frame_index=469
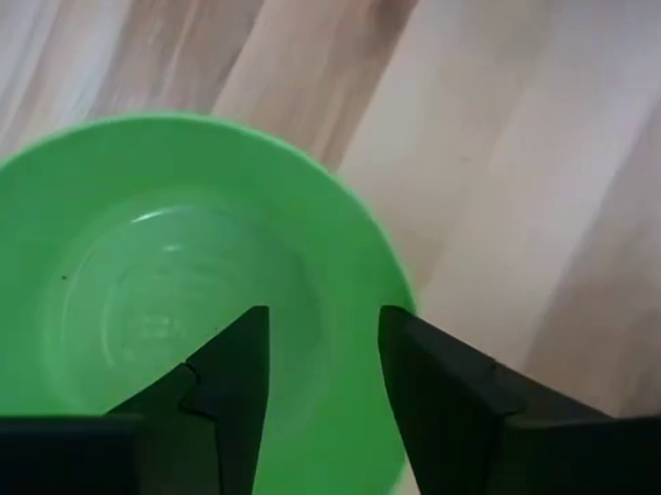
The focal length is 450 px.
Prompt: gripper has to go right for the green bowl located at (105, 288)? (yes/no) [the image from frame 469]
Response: no

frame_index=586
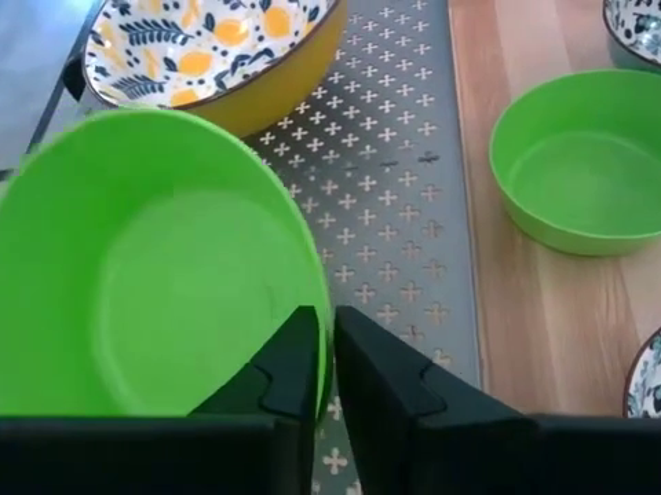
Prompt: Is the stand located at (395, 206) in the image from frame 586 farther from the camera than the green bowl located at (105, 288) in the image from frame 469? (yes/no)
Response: yes

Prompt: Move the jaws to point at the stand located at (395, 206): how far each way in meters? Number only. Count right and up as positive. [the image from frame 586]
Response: [+0.03, +0.01]

